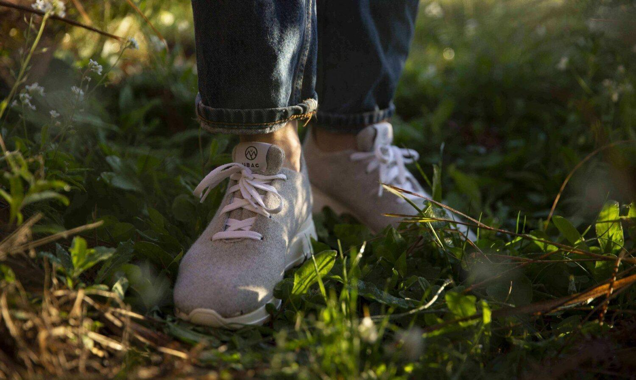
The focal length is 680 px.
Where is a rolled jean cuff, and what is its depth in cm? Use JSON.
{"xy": [252, 118], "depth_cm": 66.1}
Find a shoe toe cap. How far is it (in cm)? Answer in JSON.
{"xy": [224, 279], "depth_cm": 62.5}
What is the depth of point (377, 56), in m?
0.799
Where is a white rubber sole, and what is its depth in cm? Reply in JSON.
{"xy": [260, 312], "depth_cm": 63.3}
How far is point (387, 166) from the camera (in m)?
0.844
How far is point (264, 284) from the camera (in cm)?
64.1
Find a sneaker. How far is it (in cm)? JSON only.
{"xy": [245, 240], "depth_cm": 66.4}
